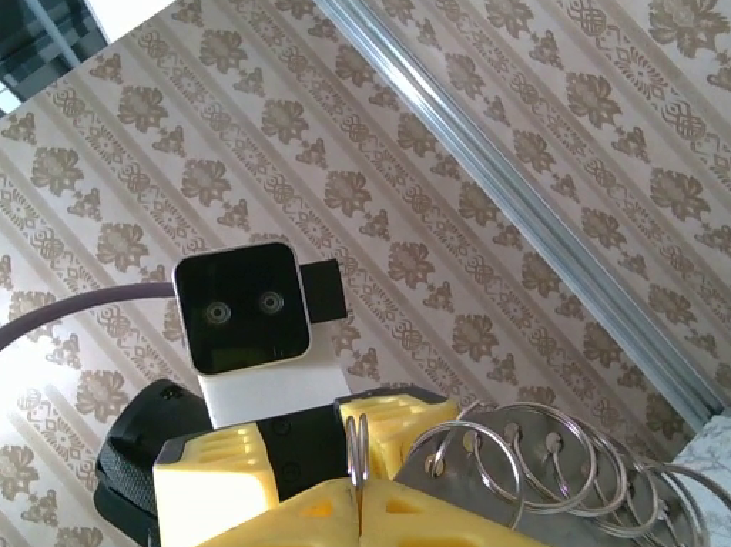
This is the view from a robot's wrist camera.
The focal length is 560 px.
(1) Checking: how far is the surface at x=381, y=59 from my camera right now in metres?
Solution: 0.814
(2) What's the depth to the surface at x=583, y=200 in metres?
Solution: 0.730
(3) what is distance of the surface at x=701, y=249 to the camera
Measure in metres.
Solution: 0.626
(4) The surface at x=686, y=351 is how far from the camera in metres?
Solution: 0.772
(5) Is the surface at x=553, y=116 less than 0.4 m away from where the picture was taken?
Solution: No
